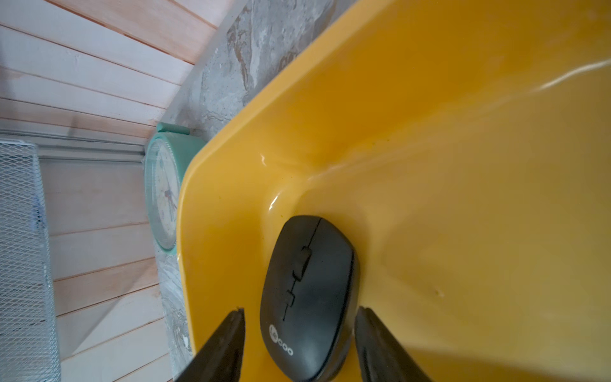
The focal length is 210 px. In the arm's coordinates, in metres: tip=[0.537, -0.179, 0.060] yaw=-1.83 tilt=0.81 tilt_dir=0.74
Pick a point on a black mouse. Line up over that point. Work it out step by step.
Black mouse: pixel (307, 297)
Where the gripper would land: (318, 303)
Error right in the picture ~ -0.008 m
Error up in the picture ~ 0.001 m
Picture right, in the arm's axes = (cos(yaw), sin(yaw)) = (cos(-1.83), sin(-1.83)) = (-0.256, -0.967)
Picture up, in the arm's axes = (-sin(yaw), cos(yaw)) = (0.967, -0.256)
Move = error right * picture right + error up * picture up = -0.008 * (-0.256, -0.967) + 0.001 * (0.967, -0.256) = (0.003, 0.007) m
Goal = tip + move = (0.537, -0.179) + (0.003, 0.007) = (0.540, -0.172) m
Distance to move = sqrt(0.003**2 + 0.007**2) = 0.008 m
Lined up already (within 0.02 m)? 0.008 < 0.02, so yes
